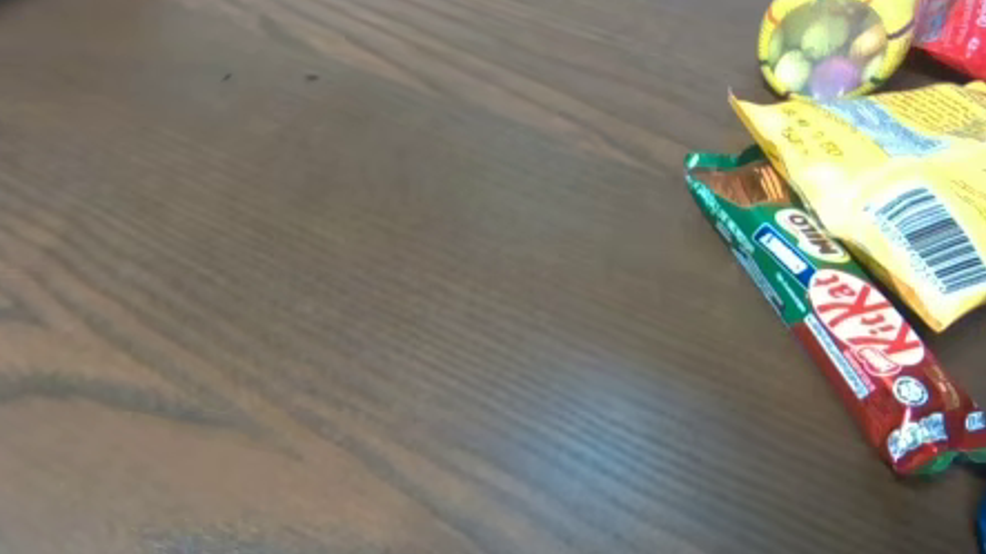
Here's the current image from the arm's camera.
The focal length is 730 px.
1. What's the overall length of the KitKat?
That's around 5.4 inches.
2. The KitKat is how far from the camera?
Roughly 8.9 inches from the viewpoint.
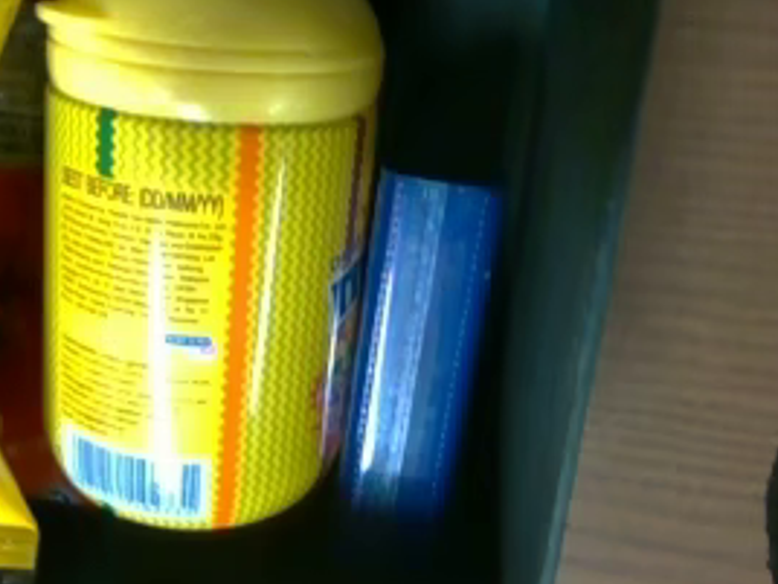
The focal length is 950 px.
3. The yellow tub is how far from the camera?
Roughly 5.6 inches from the viewpoint.
